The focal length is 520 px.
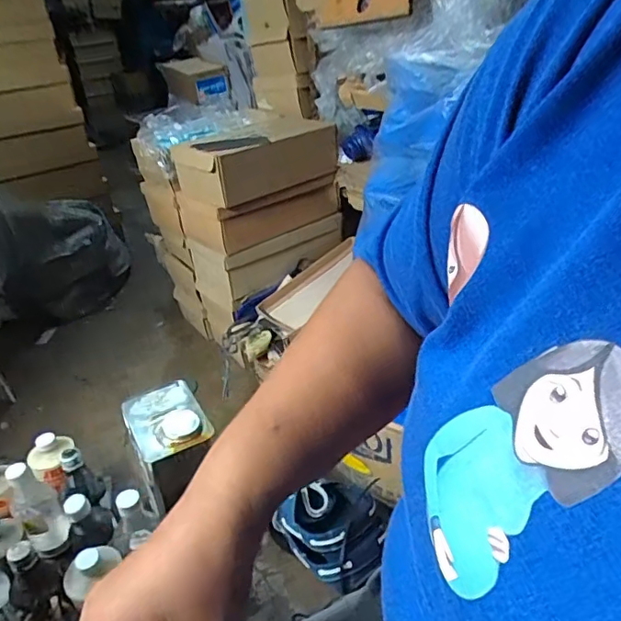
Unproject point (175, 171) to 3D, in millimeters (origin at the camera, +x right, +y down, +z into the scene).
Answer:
(-280, -290, 1088)

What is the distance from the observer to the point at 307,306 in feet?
3.73

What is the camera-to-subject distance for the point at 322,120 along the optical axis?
1.17 metres

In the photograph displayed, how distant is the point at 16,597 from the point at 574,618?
749 millimetres

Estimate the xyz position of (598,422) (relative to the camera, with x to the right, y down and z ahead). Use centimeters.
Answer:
(8.3, 3.2, 15.0)

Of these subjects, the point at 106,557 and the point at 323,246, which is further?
the point at 323,246

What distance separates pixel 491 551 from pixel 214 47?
2413 mm

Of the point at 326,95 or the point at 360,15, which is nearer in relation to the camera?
the point at 360,15

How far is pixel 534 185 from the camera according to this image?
19.4 centimetres

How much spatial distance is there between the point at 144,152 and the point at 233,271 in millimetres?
315

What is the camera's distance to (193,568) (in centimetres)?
25.1

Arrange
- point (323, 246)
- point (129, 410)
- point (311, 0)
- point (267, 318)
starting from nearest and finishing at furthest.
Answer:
point (129, 410)
point (311, 0)
point (267, 318)
point (323, 246)

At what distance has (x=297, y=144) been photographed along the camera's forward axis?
1070 millimetres

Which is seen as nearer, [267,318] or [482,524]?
[482,524]

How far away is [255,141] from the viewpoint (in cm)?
105.6

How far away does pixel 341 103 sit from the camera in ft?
3.83

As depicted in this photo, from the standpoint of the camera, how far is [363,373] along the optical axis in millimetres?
320

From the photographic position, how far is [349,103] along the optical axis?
1.17 m

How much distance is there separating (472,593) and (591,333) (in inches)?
3.44

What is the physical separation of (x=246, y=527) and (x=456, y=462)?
137 mm

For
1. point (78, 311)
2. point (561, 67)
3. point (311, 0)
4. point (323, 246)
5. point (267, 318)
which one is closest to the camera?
point (561, 67)

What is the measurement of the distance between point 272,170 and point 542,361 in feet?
3.06

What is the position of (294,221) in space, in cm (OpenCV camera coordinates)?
(-3.5, -19.4, 114.6)
